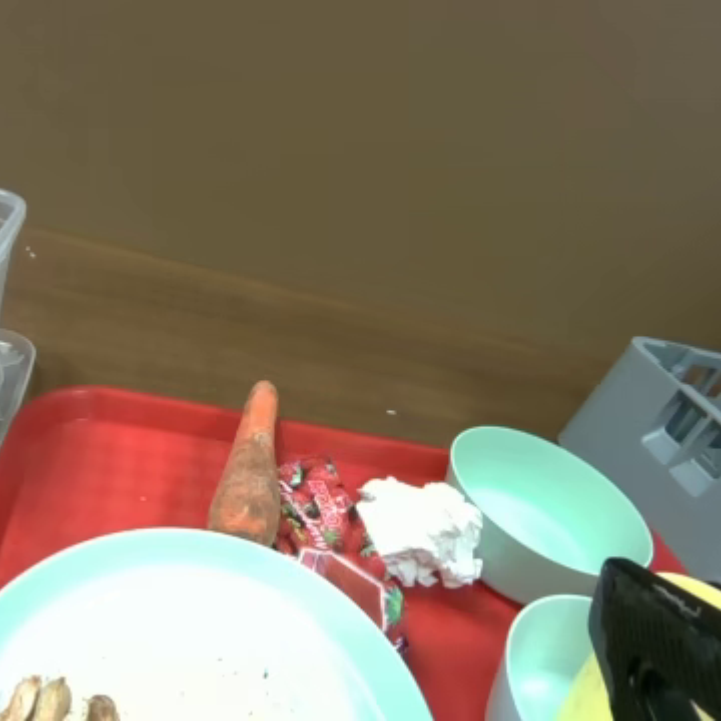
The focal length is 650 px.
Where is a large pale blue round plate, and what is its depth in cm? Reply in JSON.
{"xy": [181, 619], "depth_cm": 27.7}
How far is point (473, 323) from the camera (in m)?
0.666
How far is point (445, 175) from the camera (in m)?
0.585
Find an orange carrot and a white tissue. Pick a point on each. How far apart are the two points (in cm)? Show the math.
Orange carrot: pixel (247, 497), depth ≈ 31.6 cm
White tissue: pixel (421, 519), depth ≈ 33.1 cm
Difference in the image plane ≈ 8.9 cm
Depth difference = 33.1 − 31.6 = 1.5 cm
Distance = √(difference in the image plane² + depth difference²) = √(8.9² + 1.5²) = 9.0 cm
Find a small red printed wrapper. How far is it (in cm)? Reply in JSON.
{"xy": [323, 537], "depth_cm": 34.3}
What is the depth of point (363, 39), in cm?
52.1
